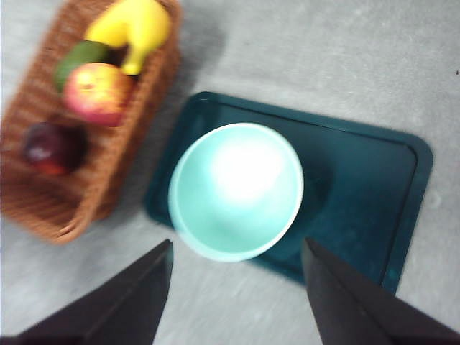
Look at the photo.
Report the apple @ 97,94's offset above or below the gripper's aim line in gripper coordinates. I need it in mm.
up: 23 mm
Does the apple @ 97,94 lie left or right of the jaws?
left
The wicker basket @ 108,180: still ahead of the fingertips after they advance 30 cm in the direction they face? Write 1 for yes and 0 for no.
0
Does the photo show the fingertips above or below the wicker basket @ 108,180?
below
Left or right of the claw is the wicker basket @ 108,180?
left
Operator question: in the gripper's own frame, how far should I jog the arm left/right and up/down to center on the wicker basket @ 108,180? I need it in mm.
left: 129 mm / down: 56 mm
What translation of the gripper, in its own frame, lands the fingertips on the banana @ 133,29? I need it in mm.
left: 101 mm / up: 86 mm / forward: 243 mm
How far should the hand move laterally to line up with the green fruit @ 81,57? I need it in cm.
left: 17.9 cm
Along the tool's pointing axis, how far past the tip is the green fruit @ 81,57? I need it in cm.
29.7 cm
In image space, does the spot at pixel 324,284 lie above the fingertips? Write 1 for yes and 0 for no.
0
